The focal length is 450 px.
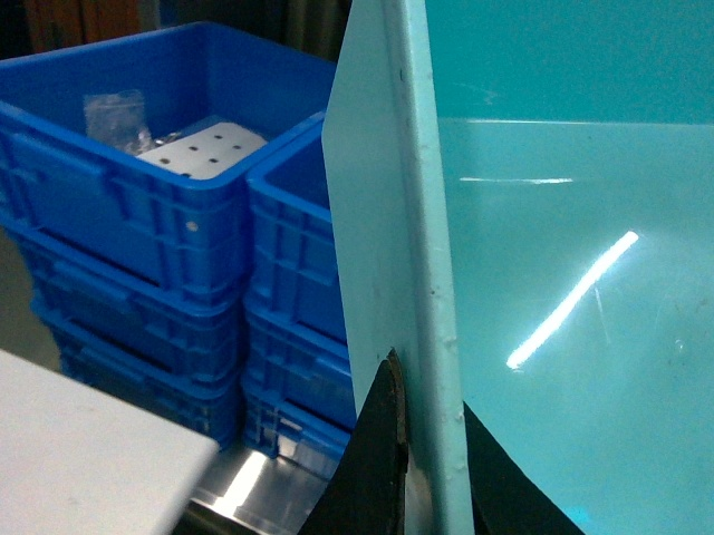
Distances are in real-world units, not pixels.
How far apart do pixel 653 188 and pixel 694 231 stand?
0.027 m

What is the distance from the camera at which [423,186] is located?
6.2 centimetres

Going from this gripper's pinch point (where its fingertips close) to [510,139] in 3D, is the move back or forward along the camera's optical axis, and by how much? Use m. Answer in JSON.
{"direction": "forward", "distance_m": 0.081}

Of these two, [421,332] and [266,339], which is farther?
[266,339]

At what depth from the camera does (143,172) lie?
0.393 m

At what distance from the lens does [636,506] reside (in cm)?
16.9

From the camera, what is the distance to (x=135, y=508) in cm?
37.1

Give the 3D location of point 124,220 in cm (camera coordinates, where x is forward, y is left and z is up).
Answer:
(43.6, 23.2, 5.7)

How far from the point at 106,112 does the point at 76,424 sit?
16.38 inches

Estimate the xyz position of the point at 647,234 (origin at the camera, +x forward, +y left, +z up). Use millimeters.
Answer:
(189, -119, 19)

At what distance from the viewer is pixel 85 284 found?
1.664 feet

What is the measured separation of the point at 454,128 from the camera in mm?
175

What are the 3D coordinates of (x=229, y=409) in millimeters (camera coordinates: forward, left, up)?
(629, 189, -182)

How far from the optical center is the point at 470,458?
0.066 metres

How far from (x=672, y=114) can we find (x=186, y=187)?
343mm

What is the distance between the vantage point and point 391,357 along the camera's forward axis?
0.089 meters

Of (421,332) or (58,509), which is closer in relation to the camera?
(421,332)

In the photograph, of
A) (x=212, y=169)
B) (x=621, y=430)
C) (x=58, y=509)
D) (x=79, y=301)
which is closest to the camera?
(x=621, y=430)

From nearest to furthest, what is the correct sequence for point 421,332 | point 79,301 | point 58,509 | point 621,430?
point 421,332
point 621,430
point 58,509
point 79,301

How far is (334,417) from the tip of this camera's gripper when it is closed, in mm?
515

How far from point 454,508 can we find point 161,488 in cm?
39.7

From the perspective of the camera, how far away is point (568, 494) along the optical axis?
0.538 feet

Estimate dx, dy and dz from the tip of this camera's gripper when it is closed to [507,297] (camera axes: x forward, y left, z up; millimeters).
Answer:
(67, -43, 16)

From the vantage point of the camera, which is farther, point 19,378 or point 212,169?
point 212,169

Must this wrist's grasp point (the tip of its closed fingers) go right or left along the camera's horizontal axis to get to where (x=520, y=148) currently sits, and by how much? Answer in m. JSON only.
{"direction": "right", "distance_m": 0.054}

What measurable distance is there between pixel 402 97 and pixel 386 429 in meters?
0.050

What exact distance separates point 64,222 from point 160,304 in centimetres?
13.2
